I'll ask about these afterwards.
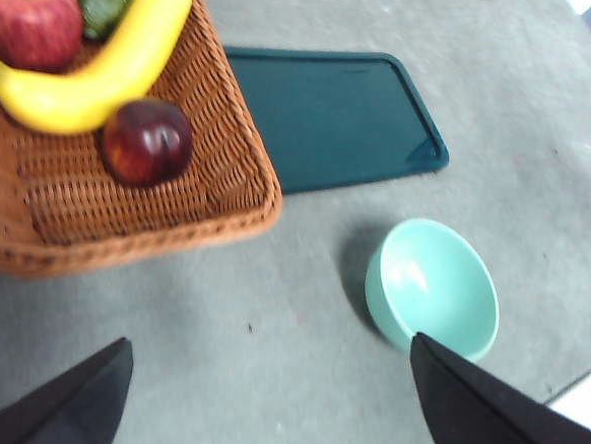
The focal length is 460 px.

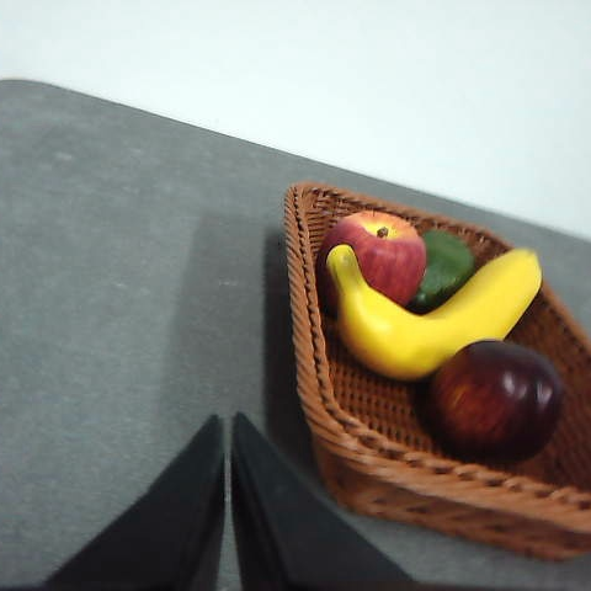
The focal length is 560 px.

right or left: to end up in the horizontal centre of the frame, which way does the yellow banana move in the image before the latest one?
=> Right
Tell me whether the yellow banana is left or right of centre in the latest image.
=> Right
